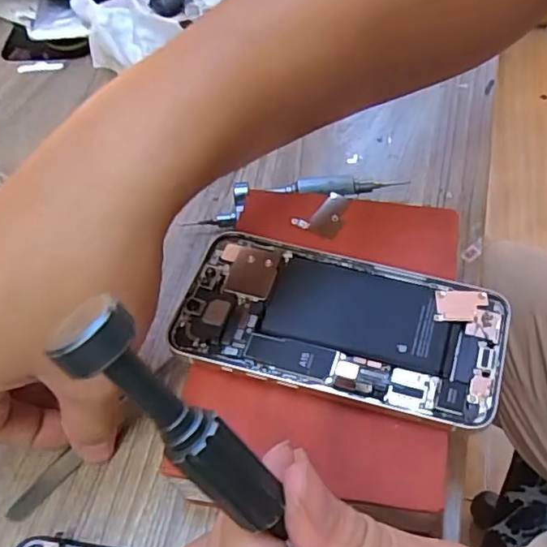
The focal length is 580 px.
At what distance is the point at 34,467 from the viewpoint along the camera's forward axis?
0.921ft

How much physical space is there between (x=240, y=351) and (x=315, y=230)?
0.082 m

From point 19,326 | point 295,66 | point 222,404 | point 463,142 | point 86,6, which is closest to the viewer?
point 19,326

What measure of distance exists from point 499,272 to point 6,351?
0.434m

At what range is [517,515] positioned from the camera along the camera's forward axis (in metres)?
0.504

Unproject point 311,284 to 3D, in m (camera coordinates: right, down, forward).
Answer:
(0.019, 0.006, 0.274)

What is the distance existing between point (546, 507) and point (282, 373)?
391 millimetres

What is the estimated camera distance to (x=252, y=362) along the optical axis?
0.825 feet

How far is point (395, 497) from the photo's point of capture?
216 millimetres

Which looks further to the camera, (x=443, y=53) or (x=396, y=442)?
(x=443, y=53)

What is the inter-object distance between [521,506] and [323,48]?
0.468 meters

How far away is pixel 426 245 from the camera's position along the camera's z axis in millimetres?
289

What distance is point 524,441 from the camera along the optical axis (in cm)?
50.7

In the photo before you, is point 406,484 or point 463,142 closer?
point 406,484

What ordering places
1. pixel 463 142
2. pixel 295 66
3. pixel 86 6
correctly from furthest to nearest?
pixel 86 6, pixel 463 142, pixel 295 66

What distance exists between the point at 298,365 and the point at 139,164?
10.4 centimetres

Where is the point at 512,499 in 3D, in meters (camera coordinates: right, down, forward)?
(0.231, 0.219, 0.517)

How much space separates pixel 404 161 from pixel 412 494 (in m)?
0.237

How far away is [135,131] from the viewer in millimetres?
200

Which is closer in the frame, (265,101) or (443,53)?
(265,101)

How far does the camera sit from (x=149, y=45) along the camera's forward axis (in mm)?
463

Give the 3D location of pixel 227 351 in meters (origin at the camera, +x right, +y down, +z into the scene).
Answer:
(-0.019, 0.035, 0.257)

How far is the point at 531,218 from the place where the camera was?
1.313 metres
